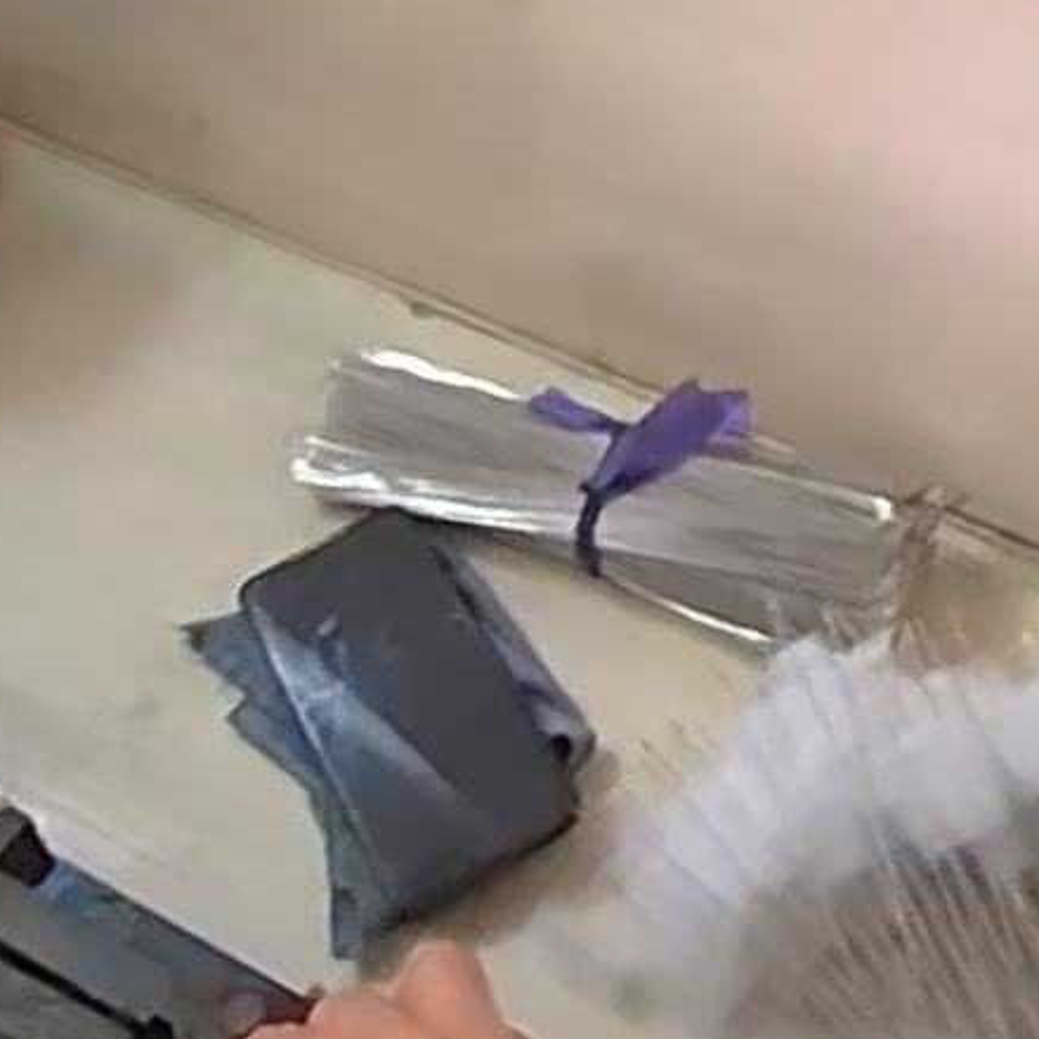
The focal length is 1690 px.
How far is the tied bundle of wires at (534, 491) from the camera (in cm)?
67.7
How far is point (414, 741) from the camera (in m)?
0.64
